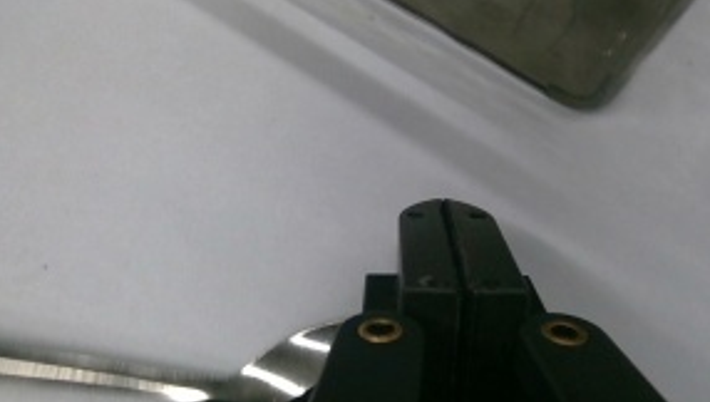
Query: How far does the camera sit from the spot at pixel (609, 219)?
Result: Roughly 12.1 cm.
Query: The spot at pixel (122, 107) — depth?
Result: 13.6 cm.
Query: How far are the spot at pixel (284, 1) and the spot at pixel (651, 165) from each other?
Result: I'd say 10.2 cm.
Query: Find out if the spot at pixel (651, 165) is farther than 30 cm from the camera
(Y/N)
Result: N.
